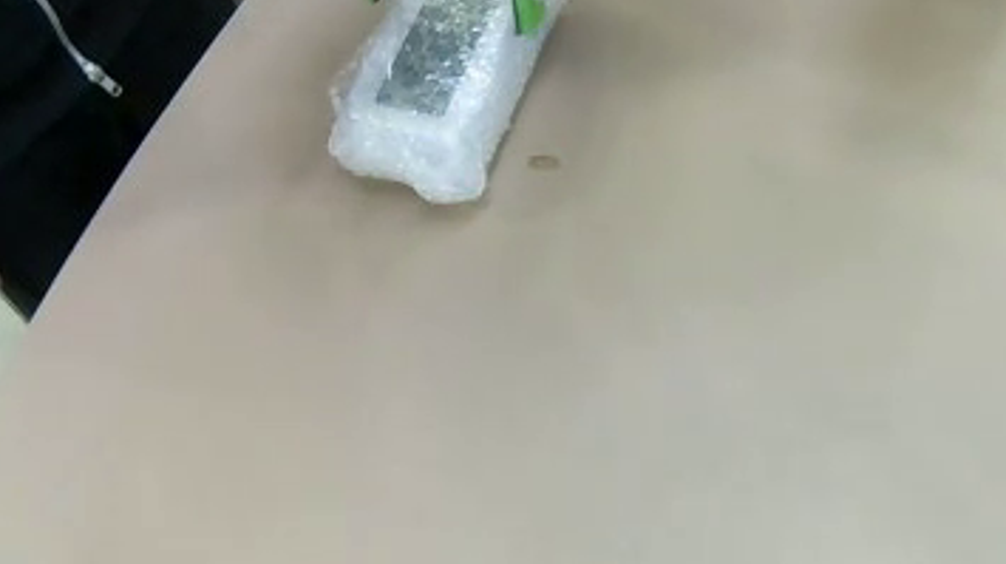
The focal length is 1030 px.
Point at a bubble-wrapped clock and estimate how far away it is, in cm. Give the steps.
Position in the image: (434, 77)
Endpoints: (366, 39), (517, 105)
Apparent span = √((517 - 366)² + (105 - 39)²) = 165 px
Physical span ≈ 9.0 cm
Depth = focal length × physical span / apparent span = 1030 × 9.0 / 165 = 56.2 cm
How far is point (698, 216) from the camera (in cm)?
52.9
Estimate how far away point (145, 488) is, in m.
0.497
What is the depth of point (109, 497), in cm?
49.6
